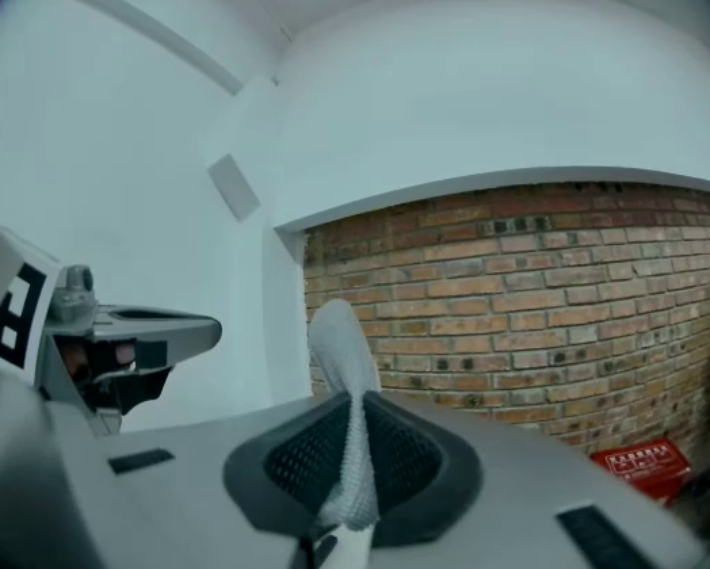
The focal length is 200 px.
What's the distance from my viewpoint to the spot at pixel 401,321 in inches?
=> 25.6 inches
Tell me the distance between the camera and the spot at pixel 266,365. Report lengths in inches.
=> 24.5 inches
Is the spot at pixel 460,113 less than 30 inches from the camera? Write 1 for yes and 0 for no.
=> 1
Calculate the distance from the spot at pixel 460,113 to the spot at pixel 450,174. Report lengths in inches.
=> 8.9 inches
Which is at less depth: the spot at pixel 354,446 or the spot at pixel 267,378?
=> The spot at pixel 354,446
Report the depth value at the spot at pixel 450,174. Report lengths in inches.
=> 18.9 inches
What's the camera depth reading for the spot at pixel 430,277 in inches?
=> 24.7 inches
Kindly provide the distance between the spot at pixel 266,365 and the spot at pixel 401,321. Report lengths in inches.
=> 18.6 inches
